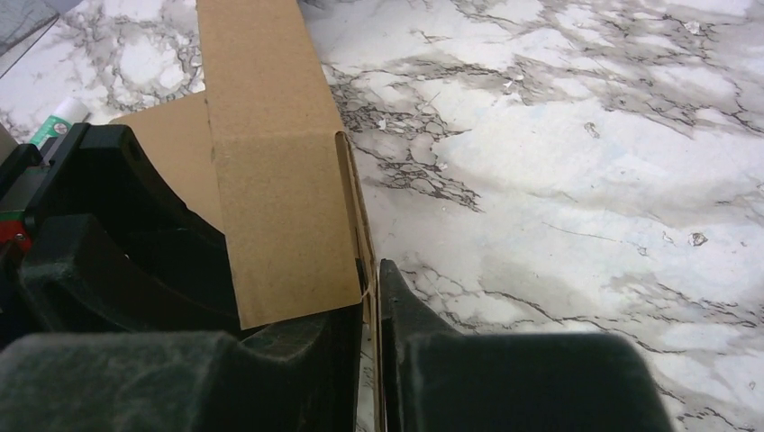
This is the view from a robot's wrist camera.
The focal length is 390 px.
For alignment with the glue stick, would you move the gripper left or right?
left
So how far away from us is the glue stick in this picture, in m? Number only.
0.343
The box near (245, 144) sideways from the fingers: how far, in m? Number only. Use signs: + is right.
-0.029
